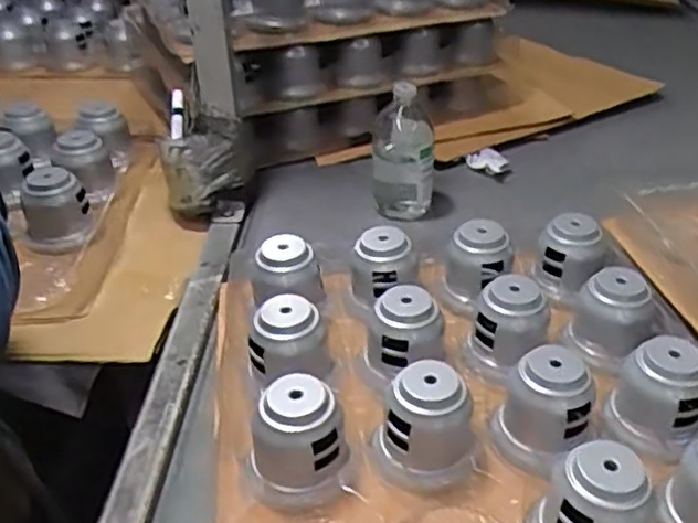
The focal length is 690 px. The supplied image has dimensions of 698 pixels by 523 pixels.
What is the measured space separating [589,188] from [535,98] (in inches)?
7.05

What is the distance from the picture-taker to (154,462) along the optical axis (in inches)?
23.73

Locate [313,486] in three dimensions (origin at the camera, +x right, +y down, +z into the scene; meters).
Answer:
(-0.028, 0.179, 0.552)

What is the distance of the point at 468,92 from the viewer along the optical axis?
1.194 metres

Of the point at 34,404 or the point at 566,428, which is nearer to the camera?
the point at 566,428

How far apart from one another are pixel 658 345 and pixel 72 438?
2.037 ft

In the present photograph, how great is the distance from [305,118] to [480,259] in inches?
16.90

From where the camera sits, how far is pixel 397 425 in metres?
0.552

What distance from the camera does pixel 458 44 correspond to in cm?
114.2

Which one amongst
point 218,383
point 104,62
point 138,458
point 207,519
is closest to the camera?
point 207,519

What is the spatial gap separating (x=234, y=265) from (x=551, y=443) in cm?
40.2

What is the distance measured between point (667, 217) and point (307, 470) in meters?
0.530

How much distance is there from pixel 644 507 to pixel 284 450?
263 millimetres

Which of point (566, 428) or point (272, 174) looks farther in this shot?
point (272, 174)

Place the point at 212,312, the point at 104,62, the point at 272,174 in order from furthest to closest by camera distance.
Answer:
the point at 104,62, the point at 272,174, the point at 212,312

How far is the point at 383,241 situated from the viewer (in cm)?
72.2

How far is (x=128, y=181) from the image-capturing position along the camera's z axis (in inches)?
40.35

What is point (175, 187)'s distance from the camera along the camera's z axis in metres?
0.898

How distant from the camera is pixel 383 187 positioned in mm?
939

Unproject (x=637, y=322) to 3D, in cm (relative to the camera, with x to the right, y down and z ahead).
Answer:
(28.0, 5.9, 65.4)

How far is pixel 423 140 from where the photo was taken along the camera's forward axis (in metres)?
0.861

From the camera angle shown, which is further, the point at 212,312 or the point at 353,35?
the point at 353,35

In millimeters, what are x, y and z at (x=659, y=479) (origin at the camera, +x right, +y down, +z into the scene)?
(257, 181, 556)
